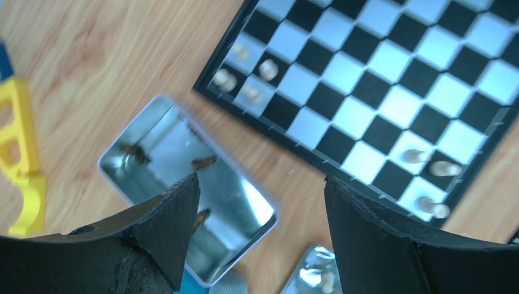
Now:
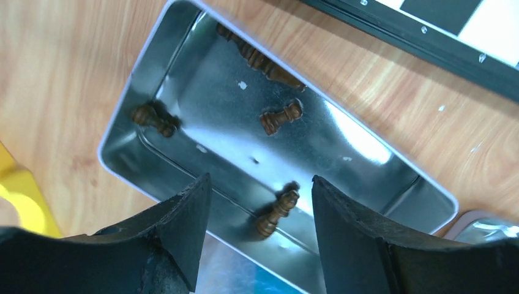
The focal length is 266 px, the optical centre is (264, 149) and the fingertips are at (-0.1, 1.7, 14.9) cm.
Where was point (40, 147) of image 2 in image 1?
[60, 162]
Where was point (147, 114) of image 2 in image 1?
[132, 149]
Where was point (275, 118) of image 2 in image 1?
[198, 162]
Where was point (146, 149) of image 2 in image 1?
[125, 171]
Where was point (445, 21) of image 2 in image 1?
[281, 123]
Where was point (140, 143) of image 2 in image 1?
[123, 164]
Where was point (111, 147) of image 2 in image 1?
[105, 161]
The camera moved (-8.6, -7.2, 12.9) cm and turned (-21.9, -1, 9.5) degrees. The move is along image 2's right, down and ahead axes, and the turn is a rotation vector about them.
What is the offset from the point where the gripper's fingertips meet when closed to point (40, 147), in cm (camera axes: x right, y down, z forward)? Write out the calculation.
In image 1: (60, 162)
Lens distortion: small
With the camera's turn undone = (60, 162) rotated by (21.9, 1, -9.5) degrees = (58, 93)
Parallax in y = 93 - 147 = -54 px
Pixels from centre = 93 - 149 = -56 px
Depth = (focal length * move down - pixels from centre * move ahead) / parallax = (266 * (-7.2) - (-56) * 12.9) / (-54) = (-1915.2 - (-722.4)) / (-54) = -1192.8 / (-54) = 22.1 cm
Right of the camera: about -18.9 cm
Down from the camera: about -0.1 cm
From the fingertips = (right, down, depth) - fingertips = (-18.9, -0.1, 22.1) - (-0.1, 1.7, 14.9) = (-18.8, -1.8, 7.2) cm
Between the fingers? no
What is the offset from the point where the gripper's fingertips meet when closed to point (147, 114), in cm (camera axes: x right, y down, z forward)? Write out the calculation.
In image 1: (132, 149)
Lens distortion: small
With the camera's turn undone = (132, 149) rotated by (21.9, 1, -9.5) degrees = (123, 67)
Parallax in y = 67 - 114 = -47 px
Pixels from centre = 67 - 149 = -82 px
Depth = (focal length * move down - pixels from centre * move ahead) / parallax = (266 * (-7.2) - (-82) * 12.9) / (-47) = (-1915.2 - (-1057.8)) / (-47) = -857.4 / (-47) = 18.2 cm
Right of the camera = (x - centre x) * depth / focal length = (147 - 264) * 18.2 / 266 = -8.0 cm
Down from the camera = (y - centre y) * depth / focal length = (114 - 149) * 18.2 / 266 = -2.4 cm
From the fingertips = (right, down, depth) - fingertips = (-8.0, -2.4, 18.2) - (-0.1, 1.7, 14.9) = (-7.9, -4.1, 3.3) cm
Between the fingers? no
